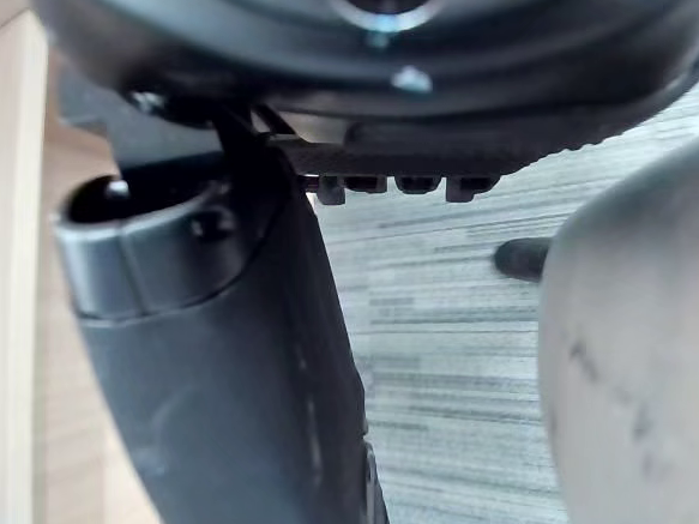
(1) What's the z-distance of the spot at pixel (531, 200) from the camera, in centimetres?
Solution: 53.3 centimeters
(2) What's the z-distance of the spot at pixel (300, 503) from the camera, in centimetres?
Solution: 6.2 centimeters
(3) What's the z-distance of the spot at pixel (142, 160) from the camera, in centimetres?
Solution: 5.1 centimeters
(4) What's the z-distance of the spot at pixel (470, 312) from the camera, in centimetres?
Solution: 56.8 centimeters
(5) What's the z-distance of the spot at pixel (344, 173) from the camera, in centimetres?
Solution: 9.1 centimeters
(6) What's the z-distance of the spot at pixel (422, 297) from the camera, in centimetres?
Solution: 60.5 centimeters
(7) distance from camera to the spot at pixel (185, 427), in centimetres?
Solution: 5.9 centimeters
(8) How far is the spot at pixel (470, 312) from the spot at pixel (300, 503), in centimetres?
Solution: 54.6 centimeters
